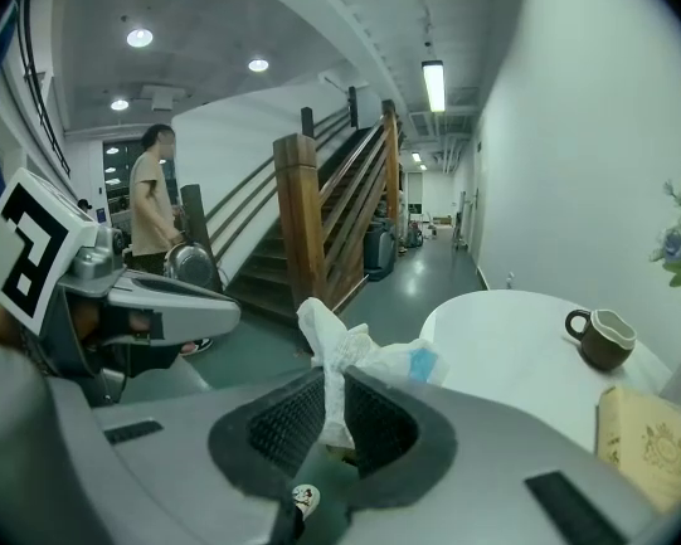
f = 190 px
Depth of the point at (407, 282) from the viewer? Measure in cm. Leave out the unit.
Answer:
218.6
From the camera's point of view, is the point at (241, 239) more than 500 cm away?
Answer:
No.
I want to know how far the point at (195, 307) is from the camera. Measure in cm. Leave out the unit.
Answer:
11.2
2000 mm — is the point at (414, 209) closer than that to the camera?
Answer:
No.
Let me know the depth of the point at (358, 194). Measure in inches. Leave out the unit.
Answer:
64.3
